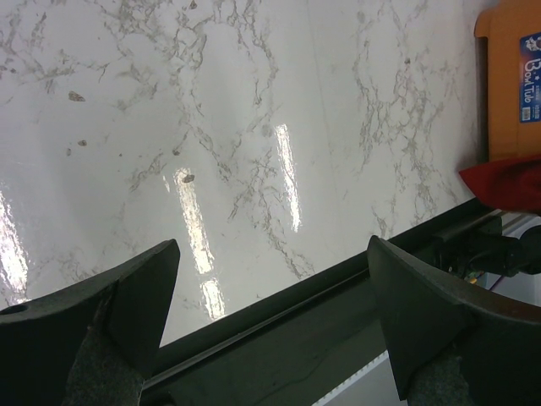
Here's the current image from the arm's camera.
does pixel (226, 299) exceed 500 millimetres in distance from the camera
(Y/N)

N.

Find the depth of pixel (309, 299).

383 millimetres.

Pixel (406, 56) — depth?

440 millimetres.

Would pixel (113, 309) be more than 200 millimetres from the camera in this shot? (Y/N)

N.

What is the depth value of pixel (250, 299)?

338 millimetres.

